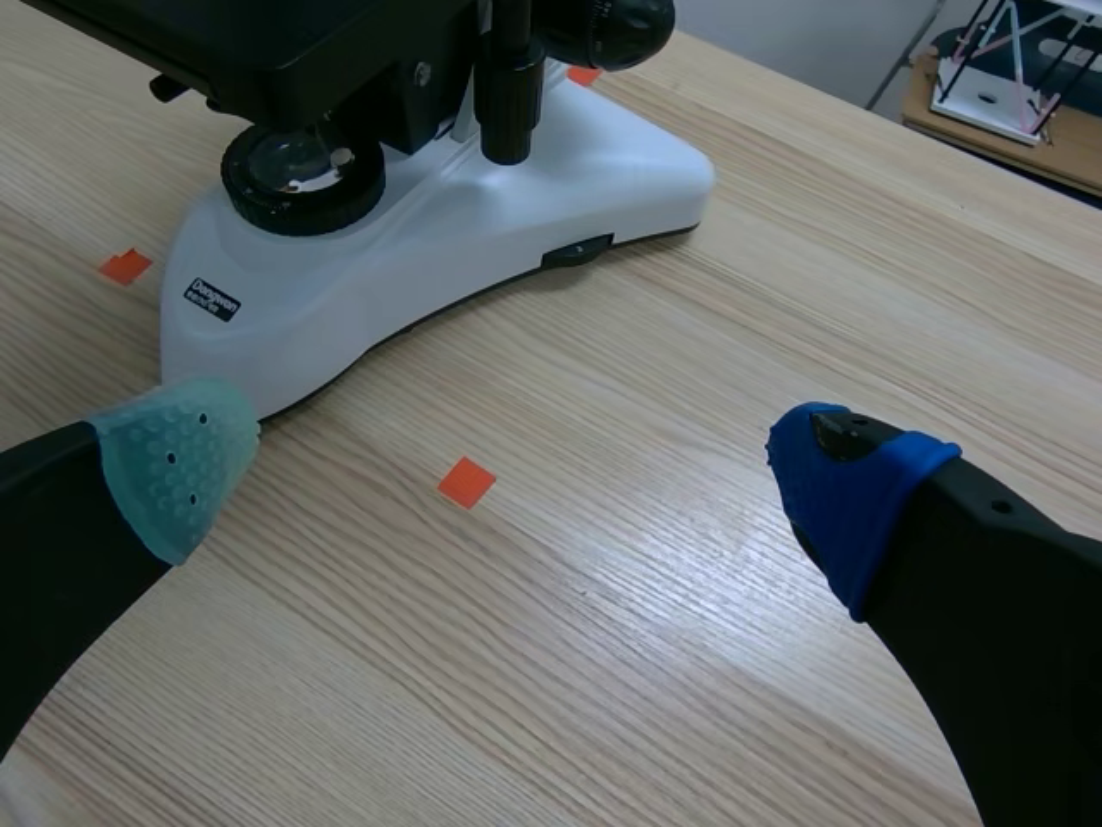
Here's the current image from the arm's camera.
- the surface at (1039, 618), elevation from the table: 8.7 inches
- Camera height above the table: 11.1 inches
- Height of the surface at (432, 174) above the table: 2.7 inches
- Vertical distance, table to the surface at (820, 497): 7.6 inches
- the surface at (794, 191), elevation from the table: 0.0 inches
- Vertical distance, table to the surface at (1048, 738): 8.5 inches
